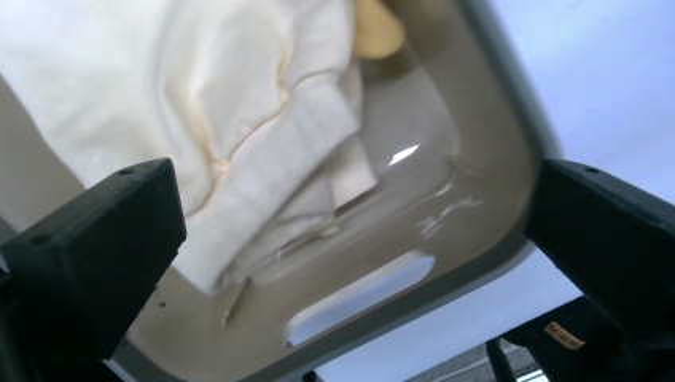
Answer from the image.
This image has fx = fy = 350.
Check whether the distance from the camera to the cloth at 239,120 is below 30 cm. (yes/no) Yes.
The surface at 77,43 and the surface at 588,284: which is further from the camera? The surface at 77,43.
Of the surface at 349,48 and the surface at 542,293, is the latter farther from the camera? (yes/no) Yes.
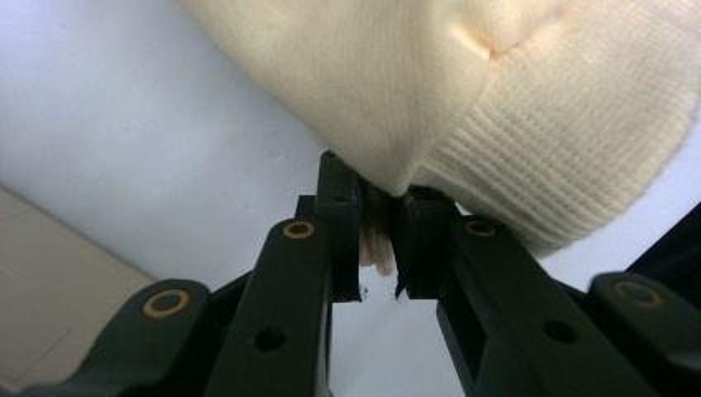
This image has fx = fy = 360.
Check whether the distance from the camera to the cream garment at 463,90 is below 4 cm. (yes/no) No.
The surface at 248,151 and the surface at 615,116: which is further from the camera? The surface at 248,151.
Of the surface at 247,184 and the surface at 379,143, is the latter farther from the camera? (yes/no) No.
